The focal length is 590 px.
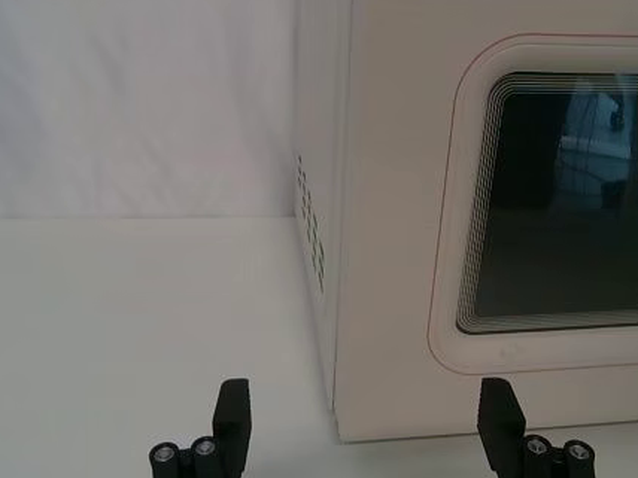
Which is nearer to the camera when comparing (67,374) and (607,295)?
(607,295)

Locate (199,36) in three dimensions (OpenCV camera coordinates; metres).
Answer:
(-0.102, -0.173, 0.495)

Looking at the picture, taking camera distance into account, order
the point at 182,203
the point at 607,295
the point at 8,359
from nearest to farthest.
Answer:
the point at 607,295
the point at 8,359
the point at 182,203

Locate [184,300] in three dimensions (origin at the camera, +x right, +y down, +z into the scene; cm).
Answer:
(-10.0, 4.5, 44.5)

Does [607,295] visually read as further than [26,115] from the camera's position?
No

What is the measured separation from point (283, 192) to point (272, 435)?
0.938 feet

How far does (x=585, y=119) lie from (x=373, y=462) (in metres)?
0.197

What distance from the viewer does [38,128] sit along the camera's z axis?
523 mm

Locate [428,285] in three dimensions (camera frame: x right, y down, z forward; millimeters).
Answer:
(48, 20, 261)

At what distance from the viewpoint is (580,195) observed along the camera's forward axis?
0.257 meters

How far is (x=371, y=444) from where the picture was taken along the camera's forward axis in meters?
0.317

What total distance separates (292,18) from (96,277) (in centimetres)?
26.6

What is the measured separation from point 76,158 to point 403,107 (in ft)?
1.336

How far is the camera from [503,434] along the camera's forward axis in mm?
167

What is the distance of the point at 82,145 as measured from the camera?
1.753 feet

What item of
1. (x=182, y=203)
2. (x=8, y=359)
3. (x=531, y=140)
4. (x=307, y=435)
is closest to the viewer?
(x=531, y=140)

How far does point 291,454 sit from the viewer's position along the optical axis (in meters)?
0.316

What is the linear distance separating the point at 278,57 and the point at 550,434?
0.361 meters

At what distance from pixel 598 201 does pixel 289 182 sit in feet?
1.130

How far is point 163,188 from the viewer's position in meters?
0.561

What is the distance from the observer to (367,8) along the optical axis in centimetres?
20.3

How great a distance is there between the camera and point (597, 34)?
0.709ft

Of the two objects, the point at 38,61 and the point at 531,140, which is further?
the point at 38,61
